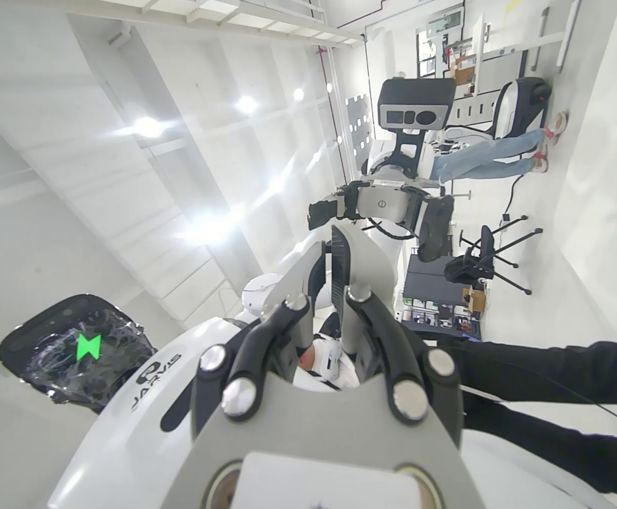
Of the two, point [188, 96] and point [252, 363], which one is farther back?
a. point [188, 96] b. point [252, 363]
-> a
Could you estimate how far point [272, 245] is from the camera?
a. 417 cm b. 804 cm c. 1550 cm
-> a
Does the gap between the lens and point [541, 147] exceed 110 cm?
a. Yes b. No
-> a
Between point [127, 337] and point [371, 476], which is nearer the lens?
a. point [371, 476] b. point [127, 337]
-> a
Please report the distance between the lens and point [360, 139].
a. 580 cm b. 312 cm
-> a
